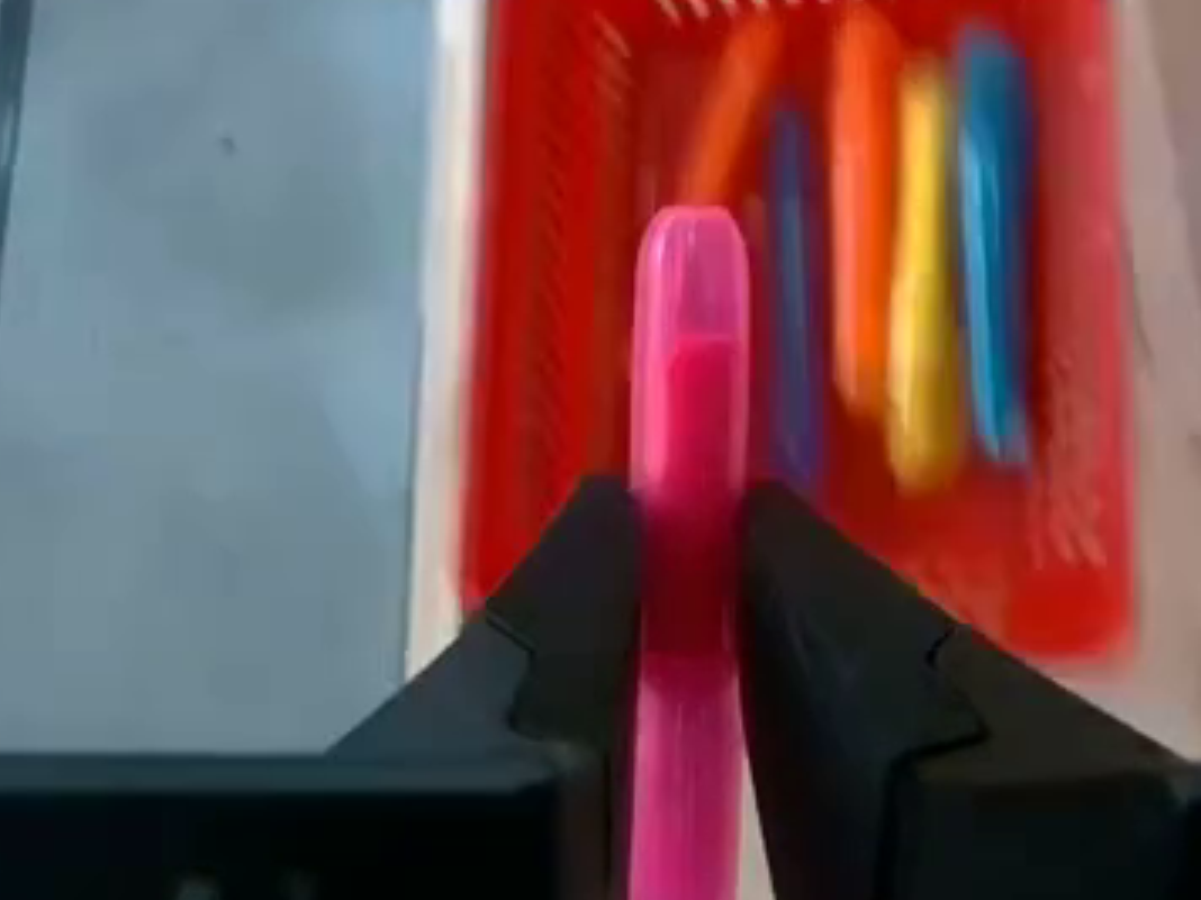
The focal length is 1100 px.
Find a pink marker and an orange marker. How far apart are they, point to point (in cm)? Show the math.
Pink marker: pixel (696, 267), depth ≈ 10.0 cm
Orange marker: pixel (868, 42), depth ≈ 23.3 cm
Gap in the image plane ≈ 7.6 cm
Depth gap = 23.3 - 10.0 = 13.3 cm
Straight-line distance = sqrt(gap in the image plane^2 + depth gap^2) = sqrt(7.6^2 + 13.3^2) = 15.3 cm
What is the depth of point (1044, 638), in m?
0.162
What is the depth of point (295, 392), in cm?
132.1
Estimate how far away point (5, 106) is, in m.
1.627
